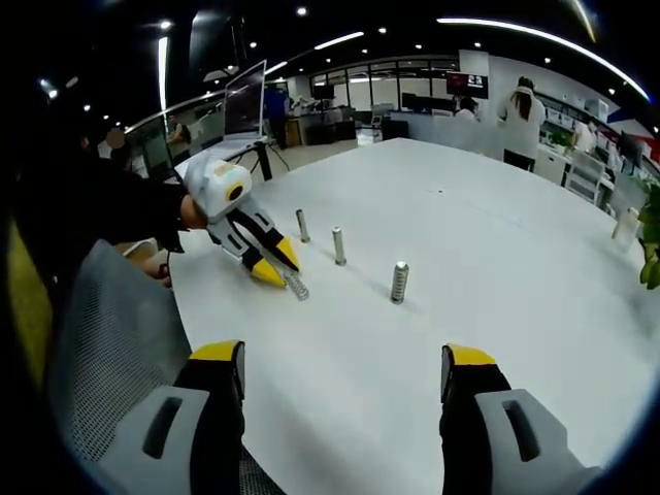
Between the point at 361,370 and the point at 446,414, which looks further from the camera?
the point at 361,370

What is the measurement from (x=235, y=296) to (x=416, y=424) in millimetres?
278

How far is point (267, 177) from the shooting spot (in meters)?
0.792

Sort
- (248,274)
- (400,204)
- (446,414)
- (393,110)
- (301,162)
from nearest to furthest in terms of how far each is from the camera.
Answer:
(446,414), (248,274), (400,204), (301,162), (393,110)

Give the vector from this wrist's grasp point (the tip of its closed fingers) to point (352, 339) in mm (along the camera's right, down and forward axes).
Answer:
(11, 33, 98)

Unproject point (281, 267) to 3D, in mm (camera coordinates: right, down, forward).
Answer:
(-88, 24, 326)

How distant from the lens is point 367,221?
0.406 m

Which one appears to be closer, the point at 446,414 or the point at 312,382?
the point at 446,414

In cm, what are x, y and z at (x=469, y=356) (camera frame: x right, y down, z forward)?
(6.1, 4.9, 8.0)

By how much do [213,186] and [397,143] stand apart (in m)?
0.957

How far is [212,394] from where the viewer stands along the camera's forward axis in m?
0.058

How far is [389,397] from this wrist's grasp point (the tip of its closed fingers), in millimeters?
96

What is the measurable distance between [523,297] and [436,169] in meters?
0.519

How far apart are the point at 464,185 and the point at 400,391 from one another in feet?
1.818

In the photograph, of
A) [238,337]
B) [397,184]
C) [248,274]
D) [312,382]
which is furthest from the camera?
[397,184]

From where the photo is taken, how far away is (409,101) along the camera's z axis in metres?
3.958

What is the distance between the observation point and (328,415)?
0.160m

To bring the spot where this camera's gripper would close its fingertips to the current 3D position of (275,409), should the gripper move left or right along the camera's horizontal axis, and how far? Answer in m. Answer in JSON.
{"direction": "left", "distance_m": 0.065}

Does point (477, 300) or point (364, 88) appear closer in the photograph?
point (477, 300)

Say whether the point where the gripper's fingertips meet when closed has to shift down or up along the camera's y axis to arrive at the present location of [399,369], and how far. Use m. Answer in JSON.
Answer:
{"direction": "down", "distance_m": 0.055}

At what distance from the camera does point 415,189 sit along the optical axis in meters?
0.505

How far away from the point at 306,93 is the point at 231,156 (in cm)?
633.4

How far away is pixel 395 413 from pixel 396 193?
452mm

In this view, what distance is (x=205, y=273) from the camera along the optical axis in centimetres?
33.5

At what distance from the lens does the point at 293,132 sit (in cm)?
455.7

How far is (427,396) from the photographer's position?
0.529 ft

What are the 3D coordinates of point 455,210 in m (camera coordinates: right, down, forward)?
(0.247, -0.087, 0.410)
